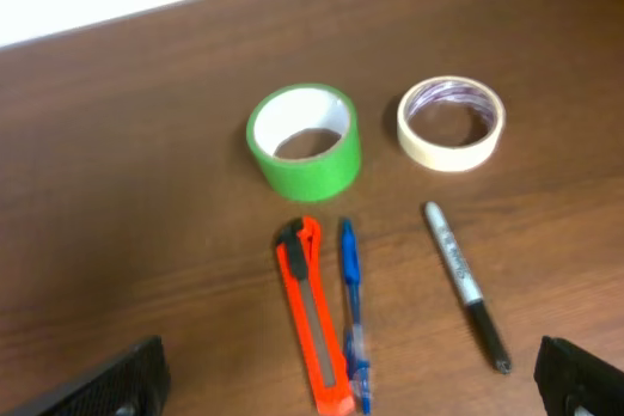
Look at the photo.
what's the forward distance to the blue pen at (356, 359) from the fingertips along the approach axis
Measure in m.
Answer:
About 0.128 m, forward only.
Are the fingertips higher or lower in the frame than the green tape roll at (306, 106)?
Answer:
In the frame, the fingertips appear lower than the green tape roll at (306, 106).
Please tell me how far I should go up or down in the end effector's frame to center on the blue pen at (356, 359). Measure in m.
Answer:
It's 0.129 m down.
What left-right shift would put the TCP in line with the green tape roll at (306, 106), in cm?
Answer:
Estimate: 4.6 cm left.
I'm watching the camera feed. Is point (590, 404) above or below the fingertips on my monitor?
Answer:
In the image, point (590, 404) is below the fingertips.
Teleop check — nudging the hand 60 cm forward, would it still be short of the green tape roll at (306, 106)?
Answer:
no
